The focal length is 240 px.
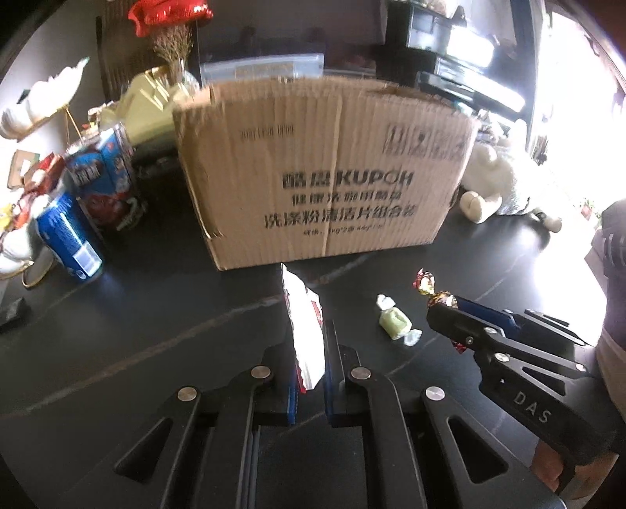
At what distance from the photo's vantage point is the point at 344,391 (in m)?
0.075

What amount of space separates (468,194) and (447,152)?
0.162m

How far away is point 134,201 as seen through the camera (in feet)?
0.806

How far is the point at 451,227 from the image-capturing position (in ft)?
0.914

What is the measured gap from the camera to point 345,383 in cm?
7.8

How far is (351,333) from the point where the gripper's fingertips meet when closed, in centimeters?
7.1

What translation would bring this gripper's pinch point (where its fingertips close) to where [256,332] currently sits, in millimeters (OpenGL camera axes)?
(-43, -19, -56)

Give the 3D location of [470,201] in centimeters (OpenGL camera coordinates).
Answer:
(22.2, 8.9, -27.2)

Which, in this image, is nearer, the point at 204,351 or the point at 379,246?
the point at 204,351

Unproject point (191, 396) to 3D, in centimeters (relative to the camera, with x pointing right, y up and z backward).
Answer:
(-3.9, -4.3, -6.4)

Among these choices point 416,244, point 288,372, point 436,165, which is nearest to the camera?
point 288,372

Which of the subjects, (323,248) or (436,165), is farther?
(323,248)

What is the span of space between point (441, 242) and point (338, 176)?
0.172 m

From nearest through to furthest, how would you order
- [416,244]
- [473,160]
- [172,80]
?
[416,244], [473,160], [172,80]

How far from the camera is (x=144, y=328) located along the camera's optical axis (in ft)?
0.585

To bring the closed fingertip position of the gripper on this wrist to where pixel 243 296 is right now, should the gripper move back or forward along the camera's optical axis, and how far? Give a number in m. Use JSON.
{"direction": "forward", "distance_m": 0.076}

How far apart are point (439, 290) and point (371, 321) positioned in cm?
8.3

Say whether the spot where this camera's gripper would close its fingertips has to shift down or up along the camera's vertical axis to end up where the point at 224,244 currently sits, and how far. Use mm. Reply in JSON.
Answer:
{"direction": "up", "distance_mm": 52}

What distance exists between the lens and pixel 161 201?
0.265m

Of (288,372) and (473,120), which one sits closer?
(288,372)

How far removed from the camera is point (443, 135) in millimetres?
143

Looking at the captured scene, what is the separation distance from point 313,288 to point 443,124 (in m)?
0.176

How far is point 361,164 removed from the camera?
0.156 metres

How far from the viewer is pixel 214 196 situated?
0.153 meters

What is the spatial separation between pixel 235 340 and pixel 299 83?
0.270m

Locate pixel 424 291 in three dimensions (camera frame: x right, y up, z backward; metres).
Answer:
(0.080, -0.018, -0.155)

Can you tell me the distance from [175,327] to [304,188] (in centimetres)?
15.9
